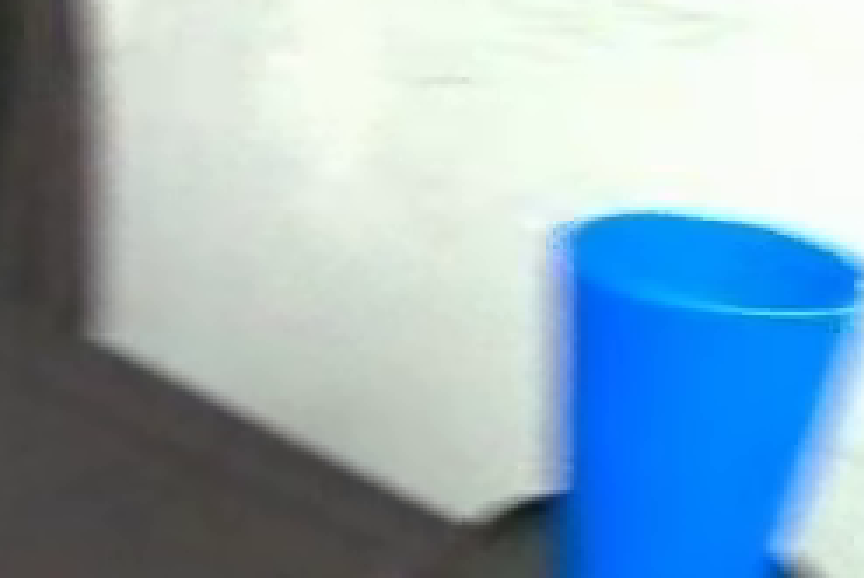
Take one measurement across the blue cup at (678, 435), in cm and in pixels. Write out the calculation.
True size ≈ 4.8 cm
Endpoints: (563, 433), (815, 439)
Apparent size = sqrt((815 - 563)^2 + (439 - 433)^2) = 252 px
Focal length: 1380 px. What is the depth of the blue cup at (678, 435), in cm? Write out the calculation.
Distance from the camera = focal length * true size / apparent size = 1380 * 4.8 / 252 = 26.3 cm
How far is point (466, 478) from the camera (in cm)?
86.2
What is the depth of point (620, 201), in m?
0.735
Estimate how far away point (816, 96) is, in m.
0.646
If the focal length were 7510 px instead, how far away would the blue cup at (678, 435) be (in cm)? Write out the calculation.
Distance from the camera = focal length * true size / apparent size = 7510 * 4.8 / 252 = 143.0 cm
